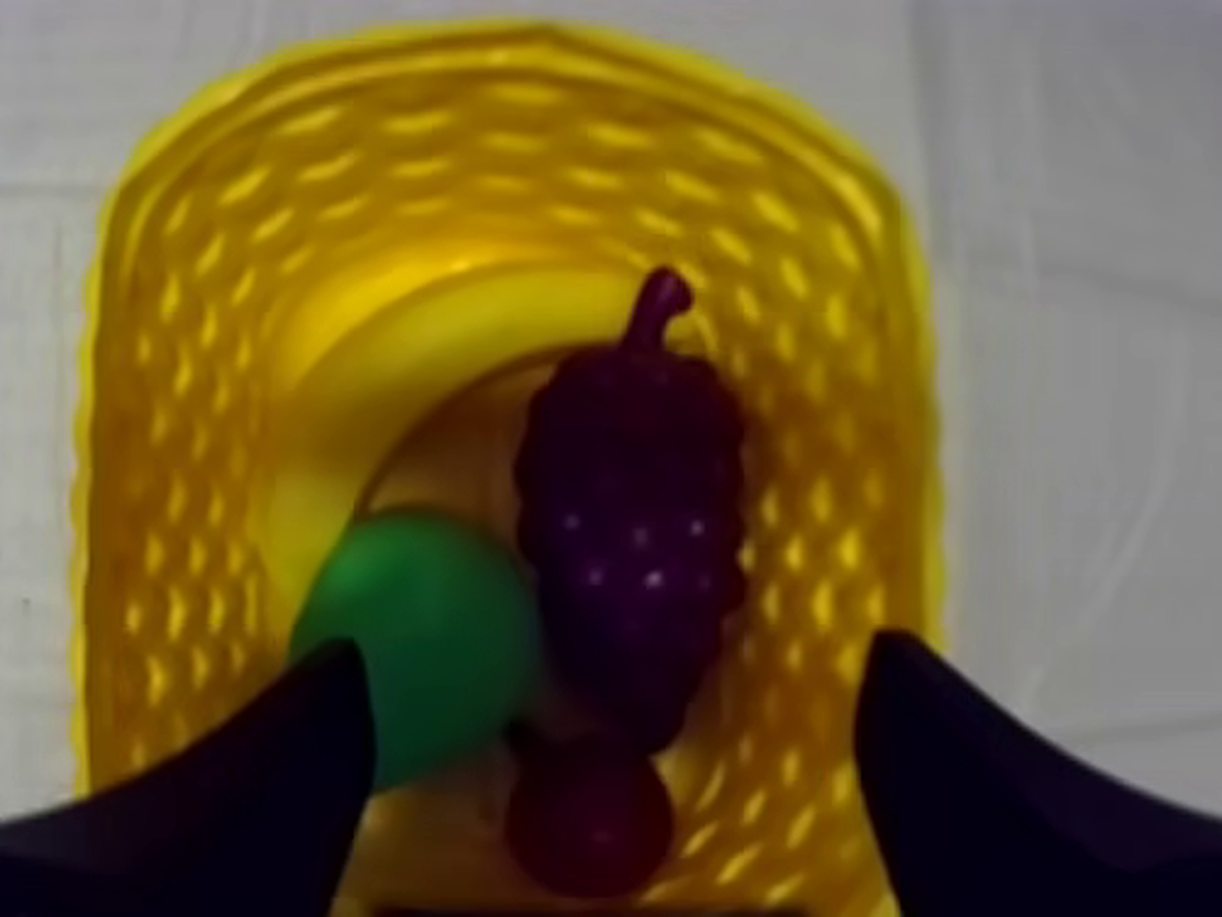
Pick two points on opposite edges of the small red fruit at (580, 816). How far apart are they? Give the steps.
True span ≈ 4.5 cm
Edge pixels: (507, 807), (675, 828)
Span in the image = √((675 − 507)² + (828 − 807)²) = 169 px
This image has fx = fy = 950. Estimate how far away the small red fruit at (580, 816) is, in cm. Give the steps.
Depth = focal length × true span ÷ span in the image = 950 × 4.5 ÷ 169 = 25.3 cm
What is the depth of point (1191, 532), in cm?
33.5
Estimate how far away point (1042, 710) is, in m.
0.309
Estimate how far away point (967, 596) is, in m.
0.308
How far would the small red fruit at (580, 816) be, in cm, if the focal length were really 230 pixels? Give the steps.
Depth = focal length × true span ÷ span in the image = 230 × 4.5 ÷ 169 = 6.1 cm
